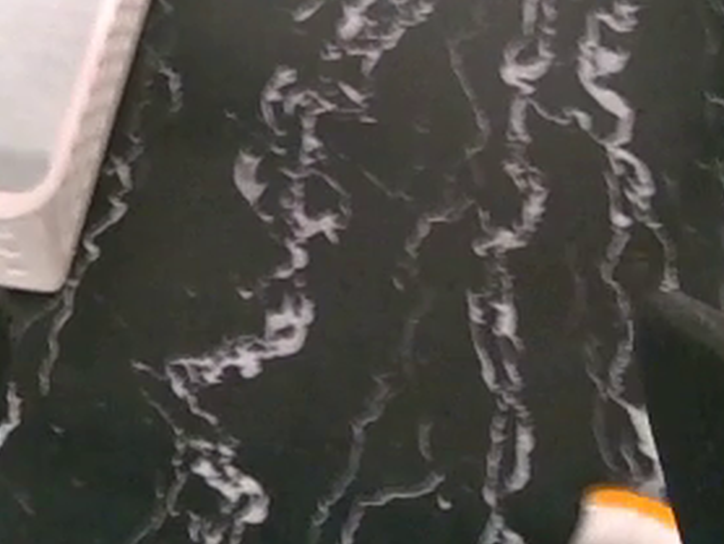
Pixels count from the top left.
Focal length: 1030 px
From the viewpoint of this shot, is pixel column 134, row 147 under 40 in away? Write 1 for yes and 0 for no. 1
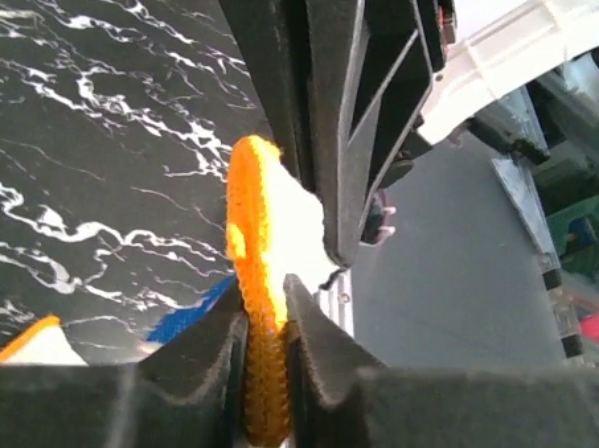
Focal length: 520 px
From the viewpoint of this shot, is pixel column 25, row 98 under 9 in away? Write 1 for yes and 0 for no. 0
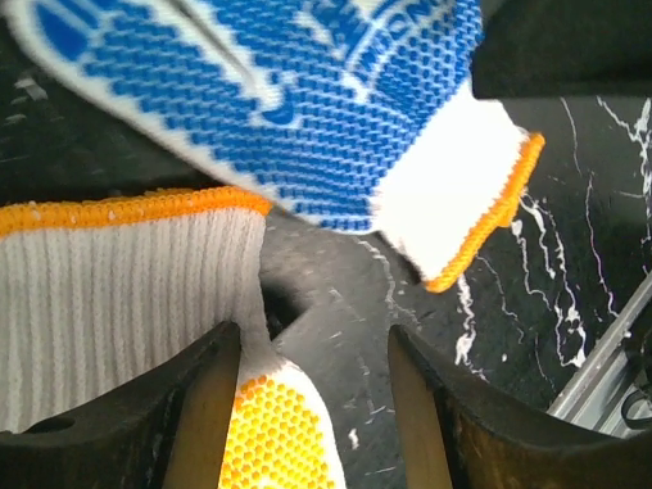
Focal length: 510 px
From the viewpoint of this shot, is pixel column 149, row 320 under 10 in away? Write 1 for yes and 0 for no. 1
